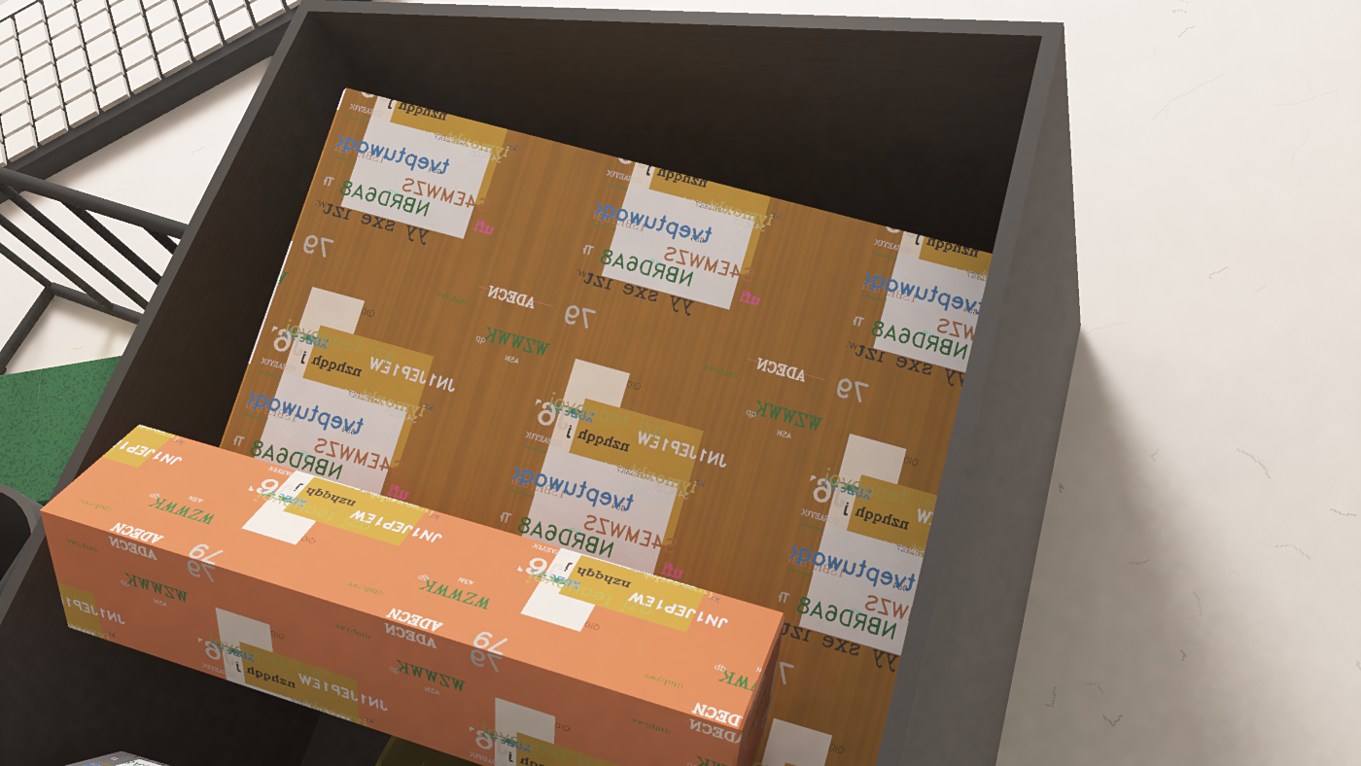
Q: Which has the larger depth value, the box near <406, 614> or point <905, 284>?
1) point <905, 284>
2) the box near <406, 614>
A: 1)
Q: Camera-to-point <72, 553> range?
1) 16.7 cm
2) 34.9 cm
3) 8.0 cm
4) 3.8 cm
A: 2)
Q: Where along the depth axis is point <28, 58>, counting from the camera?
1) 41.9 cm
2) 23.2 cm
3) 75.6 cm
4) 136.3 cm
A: 3)
